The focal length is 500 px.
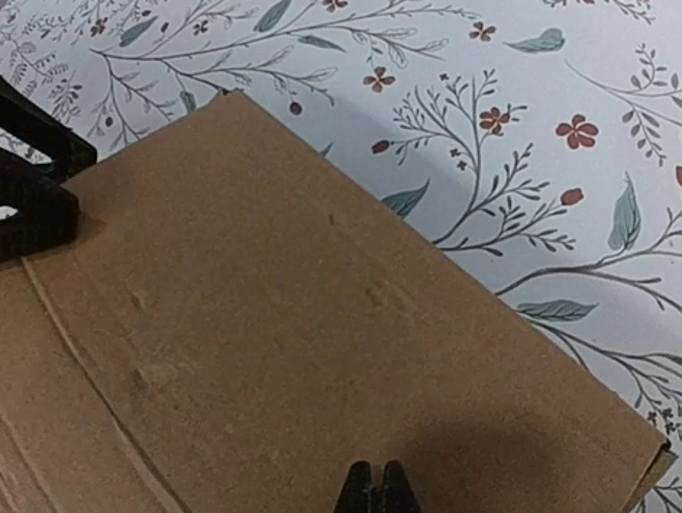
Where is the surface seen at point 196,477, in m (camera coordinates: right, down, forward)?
(-0.031, 0.047, 0.096)

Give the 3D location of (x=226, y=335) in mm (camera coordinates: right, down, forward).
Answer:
(-27, 19, 115)

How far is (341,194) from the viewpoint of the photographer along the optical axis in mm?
137

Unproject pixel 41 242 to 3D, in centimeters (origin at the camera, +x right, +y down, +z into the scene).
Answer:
(-8.3, -0.3, 12.0)

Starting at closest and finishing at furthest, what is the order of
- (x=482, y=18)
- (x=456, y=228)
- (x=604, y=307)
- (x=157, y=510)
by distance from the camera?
(x=157, y=510), (x=604, y=307), (x=456, y=228), (x=482, y=18)

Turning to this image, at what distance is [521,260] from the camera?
0.177 metres

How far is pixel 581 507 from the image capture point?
0.094 meters

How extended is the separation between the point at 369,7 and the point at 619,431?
22.2 cm

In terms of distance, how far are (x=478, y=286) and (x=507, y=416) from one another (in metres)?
0.034

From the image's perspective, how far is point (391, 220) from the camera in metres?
0.133

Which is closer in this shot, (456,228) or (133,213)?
(133,213)

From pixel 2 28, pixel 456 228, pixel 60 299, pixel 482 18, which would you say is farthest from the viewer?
pixel 2 28

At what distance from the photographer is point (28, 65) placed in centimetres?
33.6

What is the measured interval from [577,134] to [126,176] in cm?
16.9

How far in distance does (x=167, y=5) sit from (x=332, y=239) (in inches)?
10.11

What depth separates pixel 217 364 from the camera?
0.111 metres

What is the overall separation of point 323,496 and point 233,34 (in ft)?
0.811

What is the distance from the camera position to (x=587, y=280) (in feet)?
0.548

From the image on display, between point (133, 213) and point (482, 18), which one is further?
point (482, 18)

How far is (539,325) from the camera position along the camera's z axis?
16.9 cm

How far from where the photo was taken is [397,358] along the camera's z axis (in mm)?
114

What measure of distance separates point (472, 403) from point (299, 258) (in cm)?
5.6

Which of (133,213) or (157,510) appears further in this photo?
(133,213)
